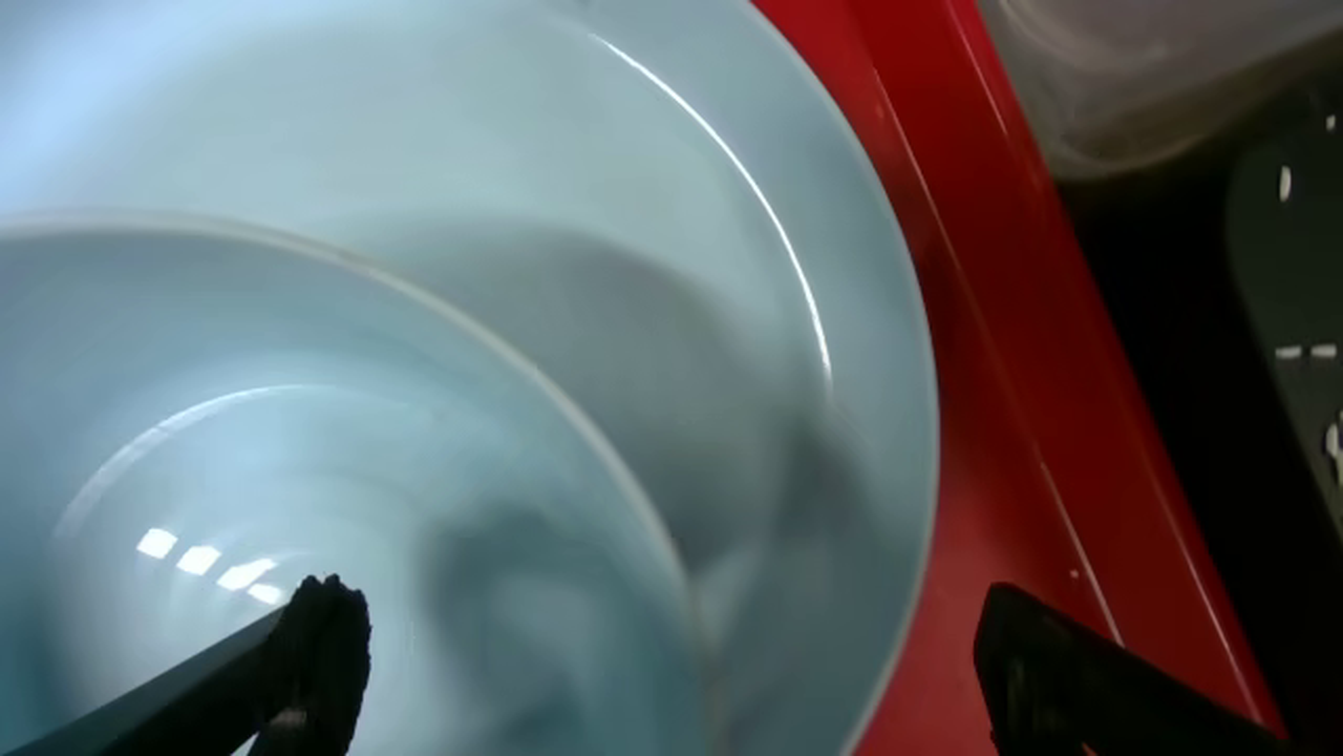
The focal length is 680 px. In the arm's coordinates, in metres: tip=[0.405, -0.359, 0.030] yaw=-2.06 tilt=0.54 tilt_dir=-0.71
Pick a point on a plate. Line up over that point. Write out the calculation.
Plate: pixel (584, 158)
Going straight down, the gripper lands at: (647, 579)
Gap right in the picture ≈ -0.012 m
Gap up in the picture ≈ 0.074 m
Picture right, in the arm's axes = (cos(yaw), sin(yaw)) = (cos(-2.06), sin(-2.06)) = (-0.470, -0.883)
Picture up, in the arm's axes = (-sin(yaw), cos(yaw)) = (0.883, -0.470)
Move = gap right * picture right + gap up * picture up = -0.012 * (-0.470, -0.883) + 0.074 * (0.883, -0.470) = (0.071, -0.024) m
Goal = tip + move = (0.405, -0.359) + (0.071, -0.024) = (0.476, -0.383) m
Length of the move = sqrt(0.071^2 + (-0.024)^2) = 0.075 m
Lined up before moving (within 0.02 m)? 0.075 >= 0.02, so no
